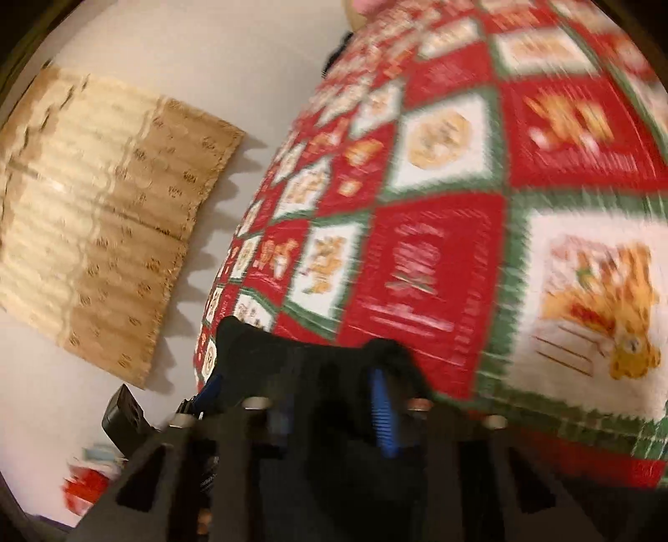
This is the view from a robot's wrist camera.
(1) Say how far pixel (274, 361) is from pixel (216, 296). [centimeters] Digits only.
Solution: 34.1
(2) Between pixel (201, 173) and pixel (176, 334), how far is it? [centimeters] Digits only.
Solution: 87.6
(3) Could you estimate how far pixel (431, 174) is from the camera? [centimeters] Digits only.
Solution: 12.9
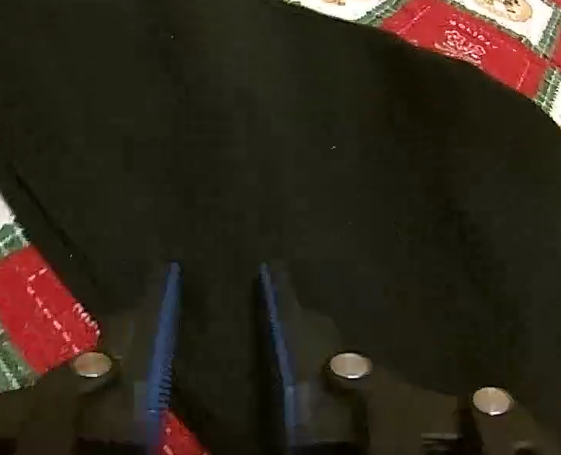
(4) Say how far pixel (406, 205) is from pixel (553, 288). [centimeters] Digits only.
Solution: 5.4
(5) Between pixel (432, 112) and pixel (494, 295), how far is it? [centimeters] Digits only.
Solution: 6.8
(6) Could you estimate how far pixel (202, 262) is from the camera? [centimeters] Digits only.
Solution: 12.4
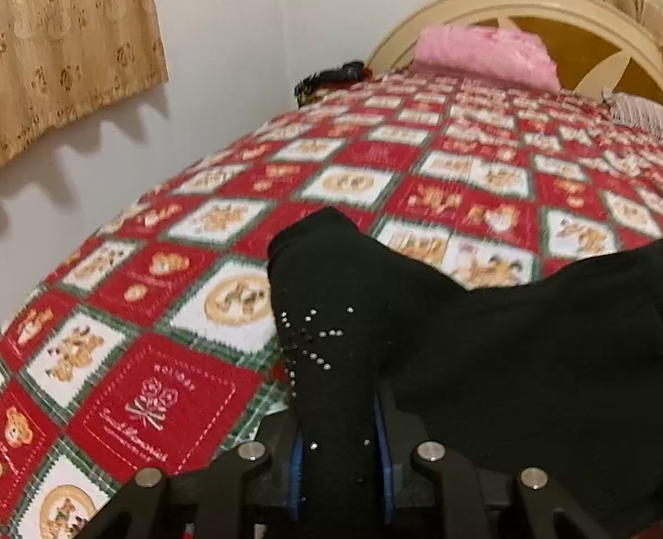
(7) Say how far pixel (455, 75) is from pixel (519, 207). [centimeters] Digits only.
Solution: 100.6
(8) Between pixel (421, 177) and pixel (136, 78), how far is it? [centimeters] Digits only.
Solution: 106.2
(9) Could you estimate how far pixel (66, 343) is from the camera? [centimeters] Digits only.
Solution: 20.1
